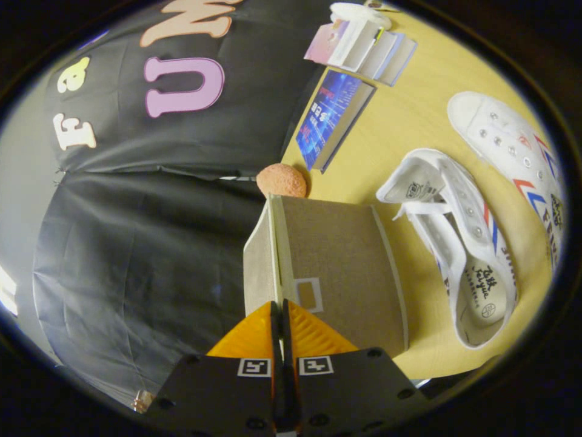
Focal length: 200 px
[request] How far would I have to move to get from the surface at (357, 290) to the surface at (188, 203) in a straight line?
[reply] 77.1cm.
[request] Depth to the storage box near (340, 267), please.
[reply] 19.6cm.
